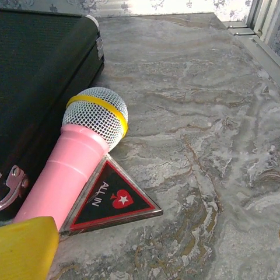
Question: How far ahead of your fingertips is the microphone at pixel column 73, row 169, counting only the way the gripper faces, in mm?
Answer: 61 mm

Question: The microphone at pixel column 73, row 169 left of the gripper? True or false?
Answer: true

